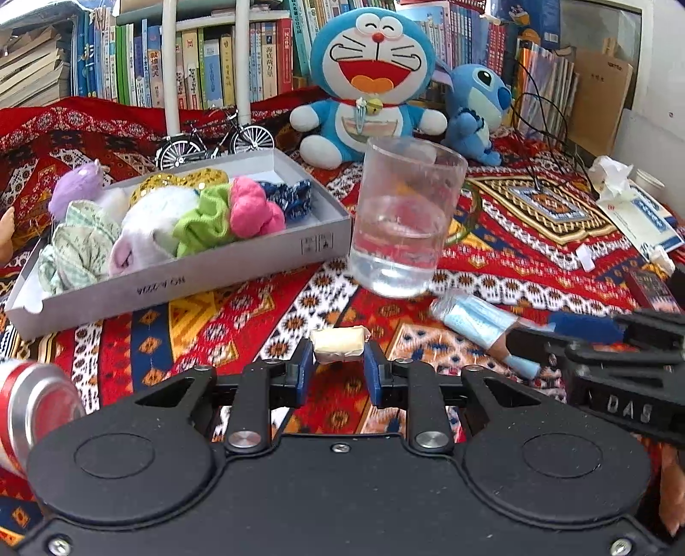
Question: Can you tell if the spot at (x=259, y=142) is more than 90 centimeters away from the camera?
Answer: nope

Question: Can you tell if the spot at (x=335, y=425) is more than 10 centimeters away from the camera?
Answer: yep

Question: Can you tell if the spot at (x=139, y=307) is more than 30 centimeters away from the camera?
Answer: nope

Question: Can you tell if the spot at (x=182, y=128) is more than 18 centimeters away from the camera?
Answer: yep

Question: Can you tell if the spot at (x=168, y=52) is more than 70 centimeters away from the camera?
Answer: nope

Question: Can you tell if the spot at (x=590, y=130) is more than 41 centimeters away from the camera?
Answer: yep

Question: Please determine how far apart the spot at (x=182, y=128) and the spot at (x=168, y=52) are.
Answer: approximately 12.2 centimeters

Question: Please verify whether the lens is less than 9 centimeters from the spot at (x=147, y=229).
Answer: nope

